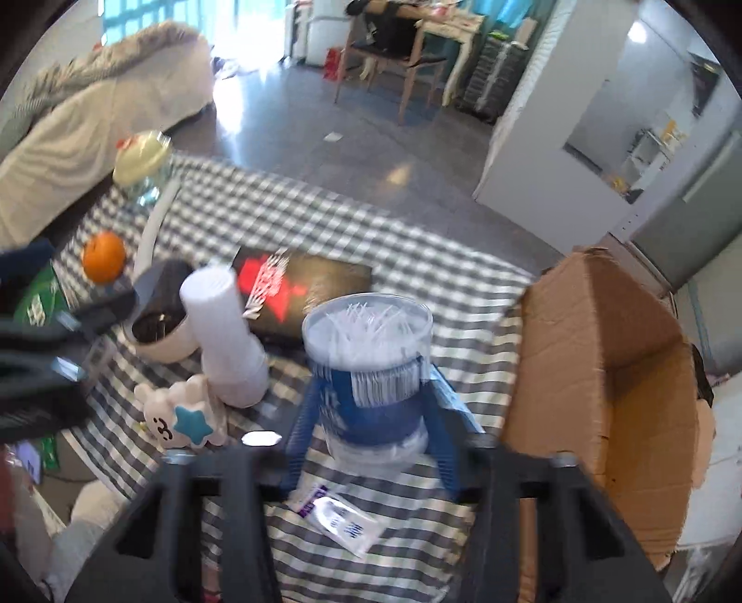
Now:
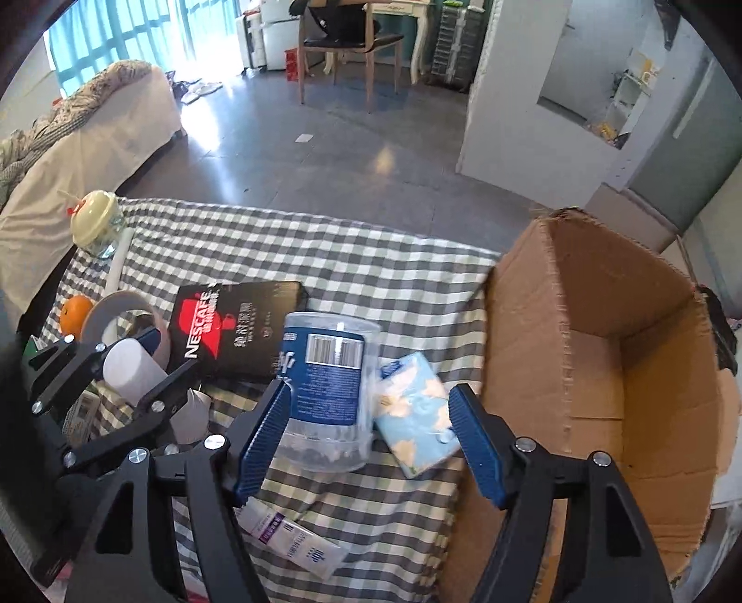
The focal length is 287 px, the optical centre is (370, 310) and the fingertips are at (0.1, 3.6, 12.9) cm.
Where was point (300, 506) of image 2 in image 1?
[344, 479]
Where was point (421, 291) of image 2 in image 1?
[470, 295]
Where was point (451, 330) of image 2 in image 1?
[493, 330]
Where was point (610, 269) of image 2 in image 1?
[620, 305]
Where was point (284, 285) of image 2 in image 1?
[356, 266]
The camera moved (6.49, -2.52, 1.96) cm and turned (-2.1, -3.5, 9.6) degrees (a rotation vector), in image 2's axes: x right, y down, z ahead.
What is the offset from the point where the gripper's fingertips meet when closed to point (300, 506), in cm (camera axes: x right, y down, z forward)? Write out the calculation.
In image 1: (344, 479)
Lens distortion: too large to triangulate
Depth by eye ~ 16.8 cm
Right of the camera ~ -5.1 cm
Down from the camera ~ 14.3 cm
Offset = (right, down, depth) - fingertips = (-5.1, 14.3, 16.8) - (0.1, 3.6, 12.9) = (-5.2, 10.7, 3.9) cm
Between the fingers? no
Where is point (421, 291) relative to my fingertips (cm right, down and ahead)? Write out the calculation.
In image 1: (470, 295)
Lens distortion: too large to triangulate
Depth by eye ~ 23.2 cm
Right of the camera = (x - centre x) * depth / focal length = (421 - 370) * 23.2 / 287 = 4.1 cm
Down from the camera = (y - centre y) * depth / focal length = (291 - 310) * 23.2 / 287 = -1.5 cm
Offset = (right, down, depth) - fingertips = (4.1, -1.5, 23.2) - (0.1, 3.6, 12.9) = (4.0, -5.1, 10.3) cm
Between the fingers? no
